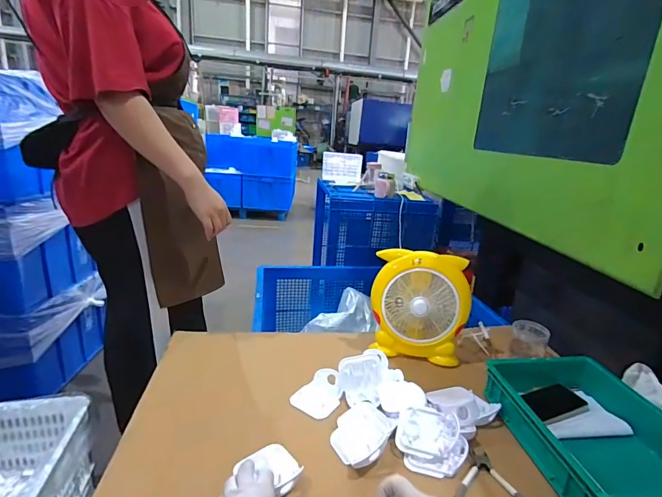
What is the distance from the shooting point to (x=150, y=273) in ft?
2.964

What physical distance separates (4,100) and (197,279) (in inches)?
29.29

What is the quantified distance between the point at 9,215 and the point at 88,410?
63.0 centimetres

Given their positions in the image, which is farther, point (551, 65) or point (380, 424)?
point (551, 65)

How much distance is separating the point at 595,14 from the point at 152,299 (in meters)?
1.184

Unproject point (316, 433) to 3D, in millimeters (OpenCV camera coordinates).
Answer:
(-25, 339, 681)

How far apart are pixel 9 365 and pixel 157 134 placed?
3.682ft

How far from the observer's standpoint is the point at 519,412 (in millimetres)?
667

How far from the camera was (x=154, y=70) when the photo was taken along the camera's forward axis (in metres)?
0.853

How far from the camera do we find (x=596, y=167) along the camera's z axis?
2.489 feet

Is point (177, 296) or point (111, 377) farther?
point (111, 377)

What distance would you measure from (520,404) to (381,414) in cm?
25.6

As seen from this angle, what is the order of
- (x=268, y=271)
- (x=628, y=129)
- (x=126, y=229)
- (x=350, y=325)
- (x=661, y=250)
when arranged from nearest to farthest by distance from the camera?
1. (x=661, y=250)
2. (x=628, y=129)
3. (x=126, y=229)
4. (x=350, y=325)
5. (x=268, y=271)

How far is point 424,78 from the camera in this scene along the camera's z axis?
1.691 metres

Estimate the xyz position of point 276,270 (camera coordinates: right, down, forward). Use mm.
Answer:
(-215, 87, 1493)

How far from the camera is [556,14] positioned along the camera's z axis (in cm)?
87.9

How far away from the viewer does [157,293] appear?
923mm

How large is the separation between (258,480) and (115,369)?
2.523 feet

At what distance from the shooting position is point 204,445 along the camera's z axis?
0.632 metres

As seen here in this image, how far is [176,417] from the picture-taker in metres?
0.653

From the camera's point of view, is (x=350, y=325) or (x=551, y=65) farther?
(x=350, y=325)

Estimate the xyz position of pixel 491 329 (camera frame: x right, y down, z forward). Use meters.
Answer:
(0.430, 0.217, 0.968)

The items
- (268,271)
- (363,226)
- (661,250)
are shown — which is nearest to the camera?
(661,250)
